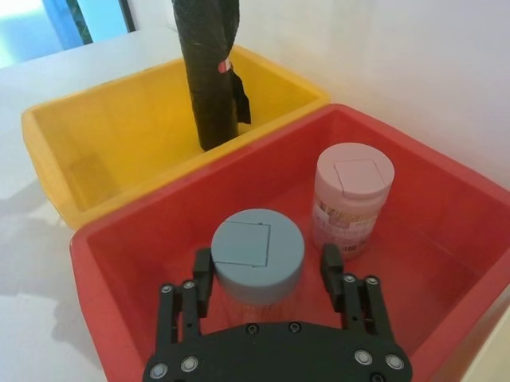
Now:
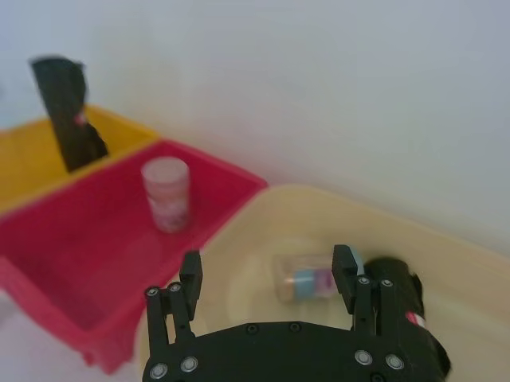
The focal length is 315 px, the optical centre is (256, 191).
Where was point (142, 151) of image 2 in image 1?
[307, 122]
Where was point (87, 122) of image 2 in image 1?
[233, 70]
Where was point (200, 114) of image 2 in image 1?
[400, 68]
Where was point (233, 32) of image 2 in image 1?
out of view
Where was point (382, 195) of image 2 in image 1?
out of view
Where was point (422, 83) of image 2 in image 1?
out of view
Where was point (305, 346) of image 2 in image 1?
on the gripper
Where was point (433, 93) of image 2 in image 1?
out of view
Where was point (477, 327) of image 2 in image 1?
out of view
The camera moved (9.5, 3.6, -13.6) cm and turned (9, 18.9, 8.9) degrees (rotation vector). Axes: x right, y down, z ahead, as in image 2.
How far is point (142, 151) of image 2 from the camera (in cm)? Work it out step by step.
Match in image 1: (307, 122)
Lens distortion: small
Without the rotation = (307, 122) rotated by (-9, -18.9, -8.9) degrees = (195, 174)
Parallax in x = 195 - 142 = 53 px
Pixels from centre = 195 - 256 = -61 px
Depth = (focal length * move right - pixels from centre * move ahead) / parallax = (315 * 9.5 - (-61) * (-13.6)) / 53 = (2992.5 - 829.6) / 53 = 2162.9 / 53 = 40.8 cm
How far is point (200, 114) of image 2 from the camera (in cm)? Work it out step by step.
Match in image 1: (400, 68)
Lens distortion: small
Without the rotation = (400, 68) rotated by (-9, -18.9, -8.9) degrees = (270, 119)
Parallax in x = 270 - 200 = 70 px
Pixels from centre = 270 - 256 = 14 px
Depth = (focal length * move right - pixels from centre * move ahead) / parallax = (315 * 9.5 - 14 * (-13.6)) / 70 = (2992.5 - (-190.4)) / 70 = 3182.9 / 70 = 45.5 cm
